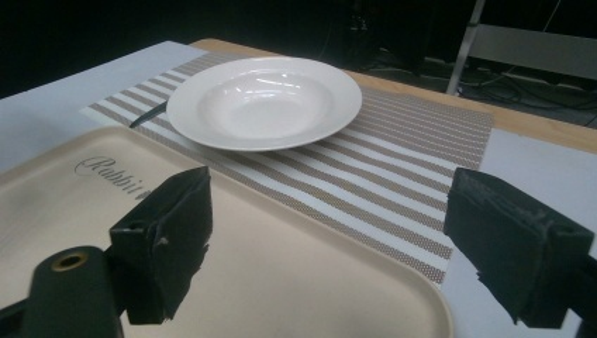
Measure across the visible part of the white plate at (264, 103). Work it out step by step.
Actual size ≈ 20.7 cm
Opposite edges: (168, 104), (361, 104)
Apparent size = 361 - 168 = 193 px
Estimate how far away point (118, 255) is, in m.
0.061
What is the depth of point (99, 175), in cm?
29.2
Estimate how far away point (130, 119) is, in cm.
37.4
